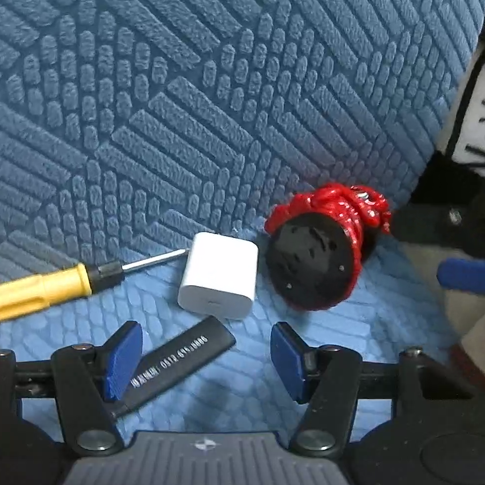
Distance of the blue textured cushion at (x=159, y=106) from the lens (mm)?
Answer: 165 mm.
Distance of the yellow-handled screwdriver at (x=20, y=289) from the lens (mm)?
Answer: 191 mm.
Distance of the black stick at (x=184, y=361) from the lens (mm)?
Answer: 188 mm.
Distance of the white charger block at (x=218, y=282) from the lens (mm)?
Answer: 204 mm.
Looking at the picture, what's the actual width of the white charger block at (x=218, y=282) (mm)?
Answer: 41 mm.
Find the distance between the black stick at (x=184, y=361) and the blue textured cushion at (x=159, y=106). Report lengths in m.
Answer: 0.128 m.
